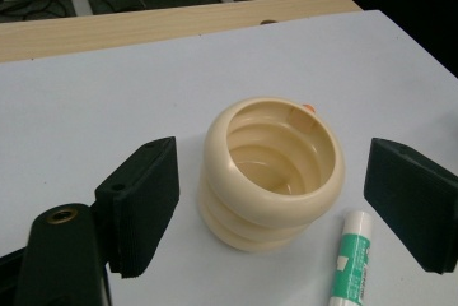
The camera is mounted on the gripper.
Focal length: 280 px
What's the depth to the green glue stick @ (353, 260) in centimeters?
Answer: The camera is 23.4 centimetres from the green glue stick @ (353, 260).
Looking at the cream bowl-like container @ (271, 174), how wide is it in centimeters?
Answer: My estimate is 12.1 centimetres.
